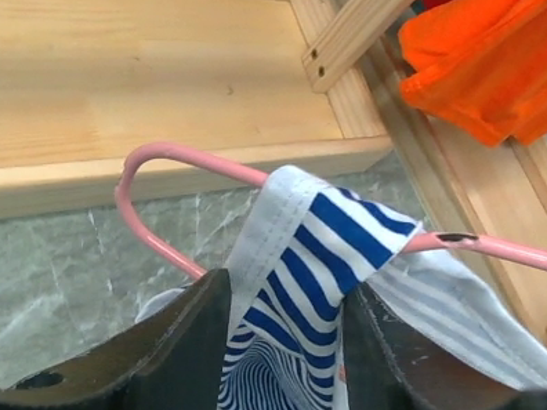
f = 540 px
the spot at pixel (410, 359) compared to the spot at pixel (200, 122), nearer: The spot at pixel (410, 359)
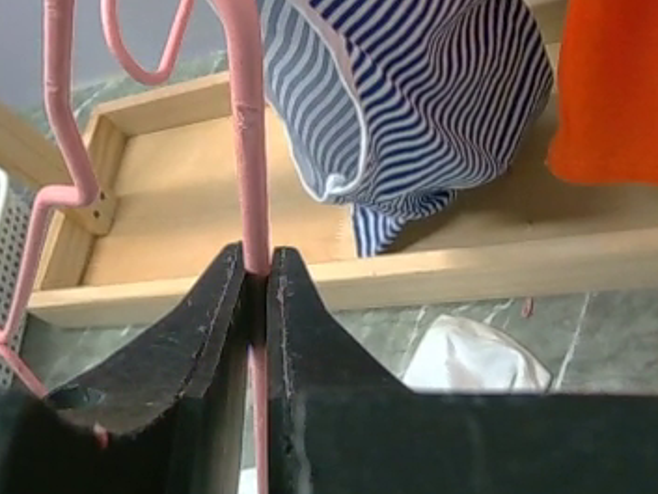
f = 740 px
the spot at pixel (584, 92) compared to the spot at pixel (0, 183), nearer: The spot at pixel (584, 92)
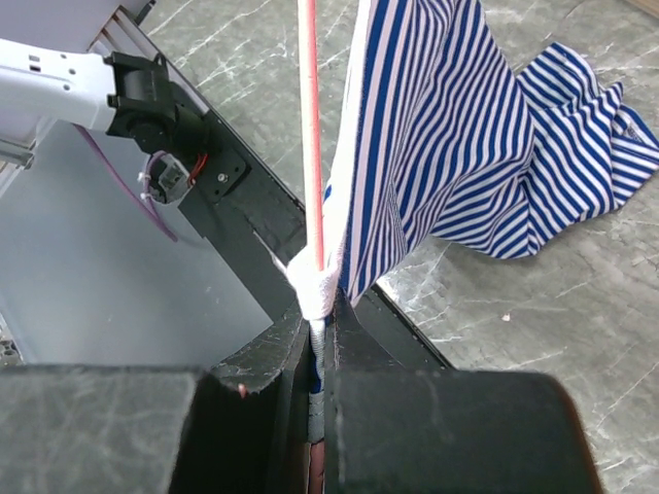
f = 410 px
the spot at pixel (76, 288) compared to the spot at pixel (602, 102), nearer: The spot at pixel (602, 102)
